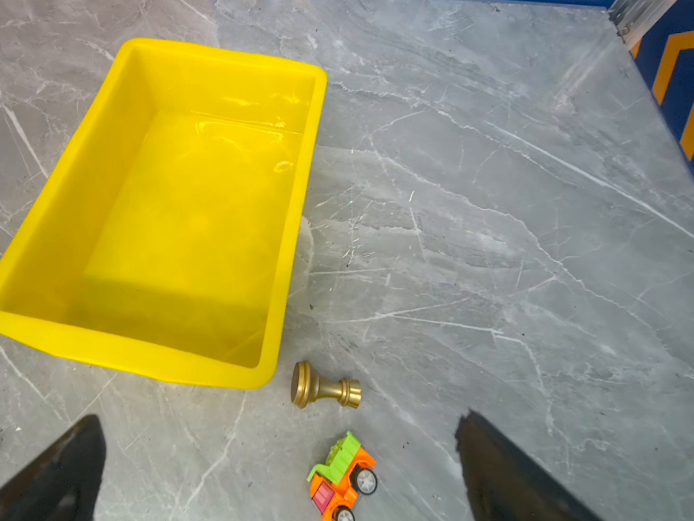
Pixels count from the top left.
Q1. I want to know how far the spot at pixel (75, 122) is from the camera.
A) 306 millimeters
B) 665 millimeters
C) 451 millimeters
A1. A) 306 millimeters

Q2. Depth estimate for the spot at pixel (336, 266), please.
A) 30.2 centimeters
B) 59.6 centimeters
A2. A) 30.2 centimeters

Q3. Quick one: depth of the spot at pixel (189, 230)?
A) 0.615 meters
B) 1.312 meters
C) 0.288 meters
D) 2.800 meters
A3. C) 0.288 meters

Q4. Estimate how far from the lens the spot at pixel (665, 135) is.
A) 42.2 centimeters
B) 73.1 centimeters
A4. A) 42.2 centimeters

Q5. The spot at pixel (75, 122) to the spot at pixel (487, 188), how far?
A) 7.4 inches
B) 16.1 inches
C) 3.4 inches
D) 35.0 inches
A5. B) 16.1 inches

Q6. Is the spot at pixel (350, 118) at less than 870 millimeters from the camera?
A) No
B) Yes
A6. B) Yes

